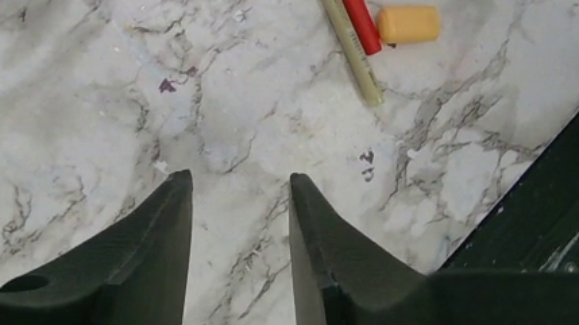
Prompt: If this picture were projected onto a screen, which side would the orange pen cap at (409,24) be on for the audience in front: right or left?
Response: right

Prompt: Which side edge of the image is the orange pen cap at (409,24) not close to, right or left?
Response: left

